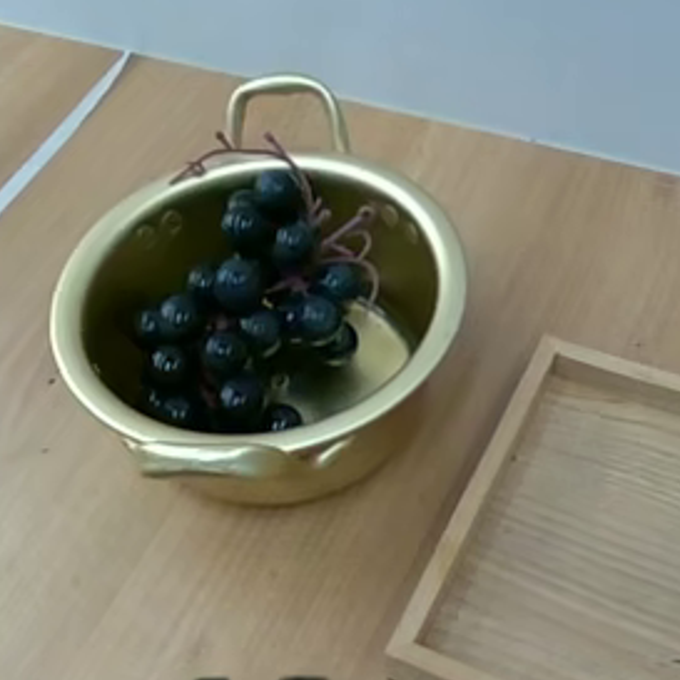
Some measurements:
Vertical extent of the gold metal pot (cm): 9.0
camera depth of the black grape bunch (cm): 37.8
